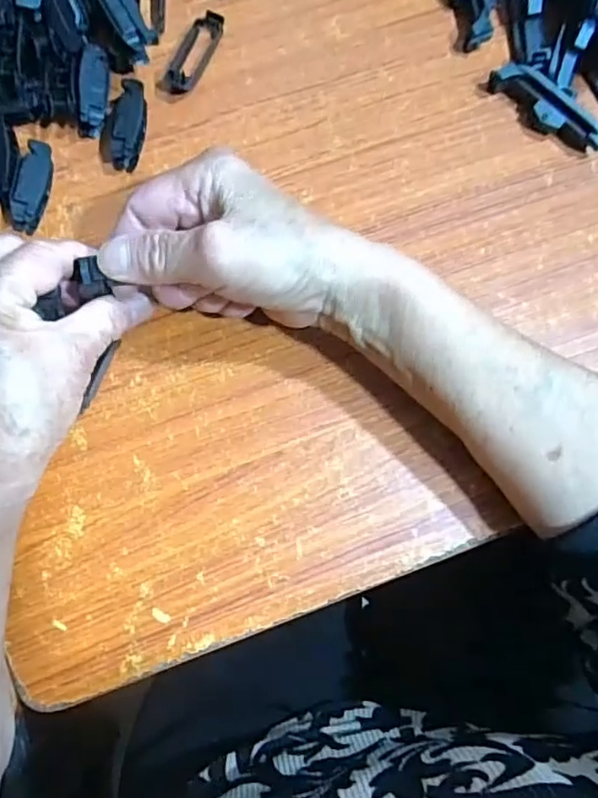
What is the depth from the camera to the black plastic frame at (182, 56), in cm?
35.2
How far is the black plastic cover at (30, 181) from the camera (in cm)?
33.2
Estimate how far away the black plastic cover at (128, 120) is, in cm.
34.0
